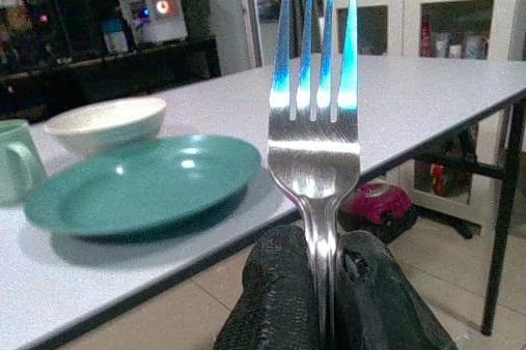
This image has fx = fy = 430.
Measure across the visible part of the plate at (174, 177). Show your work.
True span ≈ 21.6 cm
Edges: (25, 215), (260, 156)
Apparent span = sqrt((260 - 25)^2 + (215 - 156)^2) = 242 px
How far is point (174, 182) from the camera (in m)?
0.444
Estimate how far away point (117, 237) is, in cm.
36.2
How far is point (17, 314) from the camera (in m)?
0.290
